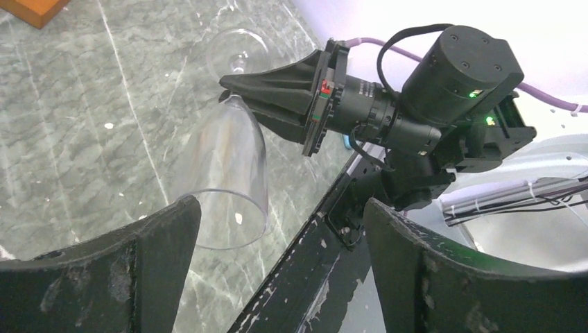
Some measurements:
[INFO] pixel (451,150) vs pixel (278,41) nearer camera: pixel (451,150)
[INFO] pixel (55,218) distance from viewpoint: 227 millimetres
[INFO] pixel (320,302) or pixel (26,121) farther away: pixel (320,302)
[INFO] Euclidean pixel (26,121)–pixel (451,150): 372 millimetres
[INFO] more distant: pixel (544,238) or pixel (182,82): pixel (544,238)
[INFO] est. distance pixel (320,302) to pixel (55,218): 286 millimetres
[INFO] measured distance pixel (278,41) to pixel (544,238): 917 millimetres
